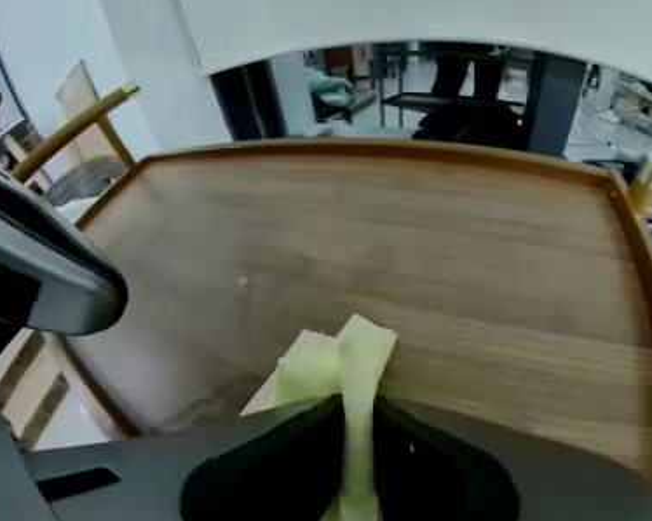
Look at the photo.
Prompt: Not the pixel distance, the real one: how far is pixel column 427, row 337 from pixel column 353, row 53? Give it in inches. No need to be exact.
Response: 147 in

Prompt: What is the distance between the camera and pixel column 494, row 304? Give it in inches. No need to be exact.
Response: 5 in

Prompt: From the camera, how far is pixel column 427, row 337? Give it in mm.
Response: 123 mm

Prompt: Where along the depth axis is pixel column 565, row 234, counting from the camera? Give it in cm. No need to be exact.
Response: 13 cm

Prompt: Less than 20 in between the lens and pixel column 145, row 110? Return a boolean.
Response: False

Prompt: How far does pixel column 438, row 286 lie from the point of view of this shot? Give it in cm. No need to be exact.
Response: 14 cm

